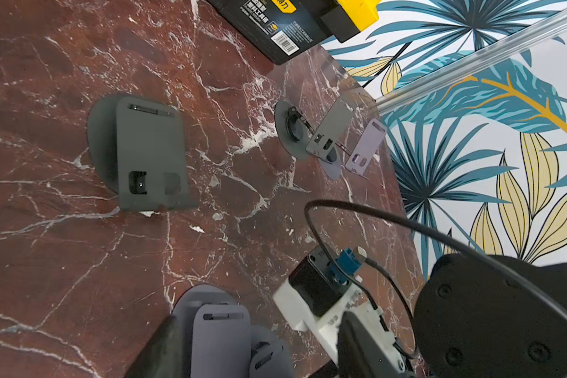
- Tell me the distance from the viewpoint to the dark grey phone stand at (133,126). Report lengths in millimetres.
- 240 millimetres
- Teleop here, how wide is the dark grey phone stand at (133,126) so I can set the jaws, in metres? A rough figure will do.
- 0.07 metres
